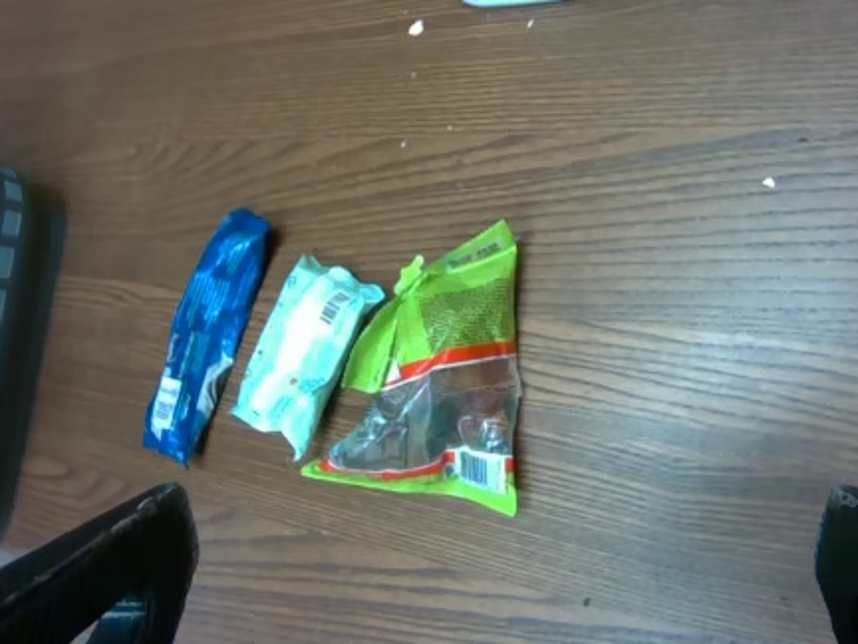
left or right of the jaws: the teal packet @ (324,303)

Left

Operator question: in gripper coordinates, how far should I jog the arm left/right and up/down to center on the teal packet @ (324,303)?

Left: 0.122 m; down: 0.122 m

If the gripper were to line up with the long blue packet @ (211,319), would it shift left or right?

Left

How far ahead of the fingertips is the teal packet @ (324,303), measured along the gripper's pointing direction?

0.317 m

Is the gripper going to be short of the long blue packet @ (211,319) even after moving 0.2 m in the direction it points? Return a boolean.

True

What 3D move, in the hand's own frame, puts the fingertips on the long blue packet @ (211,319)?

Left: 0.220 m; down: 0.152 m; forward: 0.352 m

